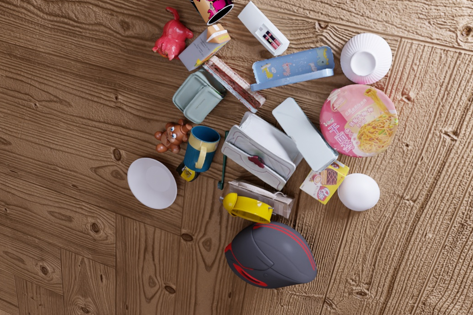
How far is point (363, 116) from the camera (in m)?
0.961
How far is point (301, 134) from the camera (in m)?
1.010
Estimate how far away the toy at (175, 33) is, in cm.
106.9
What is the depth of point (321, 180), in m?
1.066
